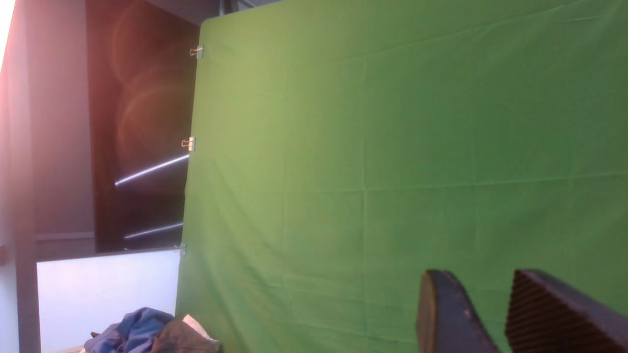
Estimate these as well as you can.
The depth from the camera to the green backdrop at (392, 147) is 74.6 cm.
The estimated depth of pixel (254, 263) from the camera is 88.0 cm.
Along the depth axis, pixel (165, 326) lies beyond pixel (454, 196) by 24.8 cm.
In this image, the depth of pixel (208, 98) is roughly 98.4 cm.
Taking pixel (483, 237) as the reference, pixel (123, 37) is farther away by 54.4 cm.
